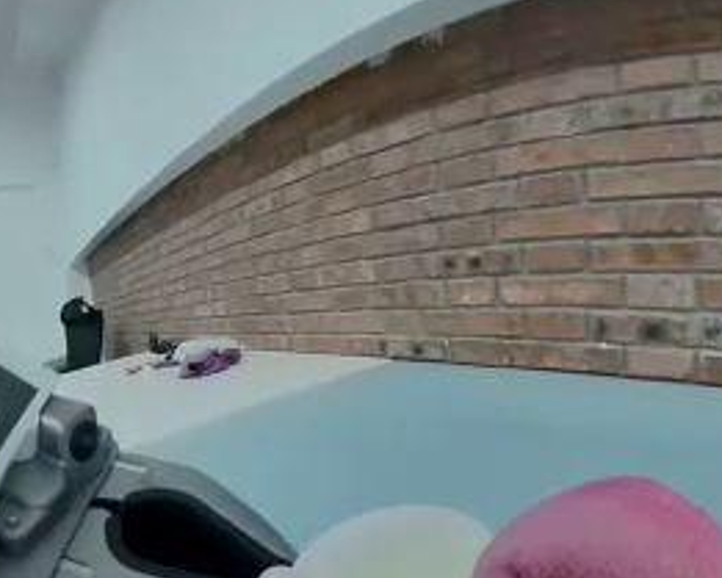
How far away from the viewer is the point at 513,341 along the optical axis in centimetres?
73.6

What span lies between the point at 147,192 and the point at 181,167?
379mm

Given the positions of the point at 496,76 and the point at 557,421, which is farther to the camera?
the point at 496,76

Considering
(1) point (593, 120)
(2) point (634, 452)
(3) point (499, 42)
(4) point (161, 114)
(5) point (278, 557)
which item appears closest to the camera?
(5) point (278, 557)

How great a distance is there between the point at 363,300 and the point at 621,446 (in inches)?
29.09

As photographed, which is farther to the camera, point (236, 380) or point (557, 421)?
point (236, 380)

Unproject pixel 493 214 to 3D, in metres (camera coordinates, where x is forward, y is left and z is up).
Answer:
(0.756, -0.234, 0.144)

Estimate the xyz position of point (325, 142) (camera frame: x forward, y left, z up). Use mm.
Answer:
(1092, 97, 362)

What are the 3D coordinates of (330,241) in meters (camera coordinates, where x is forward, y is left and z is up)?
(1.105, 0.076, 0.117)

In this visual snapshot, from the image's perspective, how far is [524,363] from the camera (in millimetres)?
719

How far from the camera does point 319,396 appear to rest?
73.6 centimetres

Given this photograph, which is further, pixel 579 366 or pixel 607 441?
pixel 579 366

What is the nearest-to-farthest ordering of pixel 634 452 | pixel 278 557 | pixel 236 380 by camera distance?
pixel 278 557, pixel 634 452, pixel 236 380

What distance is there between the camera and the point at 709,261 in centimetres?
47.9

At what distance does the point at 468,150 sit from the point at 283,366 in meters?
0.67

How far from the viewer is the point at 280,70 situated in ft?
3.29

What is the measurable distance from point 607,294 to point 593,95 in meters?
0.33

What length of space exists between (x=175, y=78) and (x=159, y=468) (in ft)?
5.27

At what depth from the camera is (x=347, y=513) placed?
1.091ft

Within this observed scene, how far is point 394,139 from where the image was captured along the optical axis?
925 mm

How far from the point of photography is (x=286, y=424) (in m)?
0.61

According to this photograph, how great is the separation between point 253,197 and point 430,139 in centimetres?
68.4

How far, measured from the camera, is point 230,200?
147.3cm
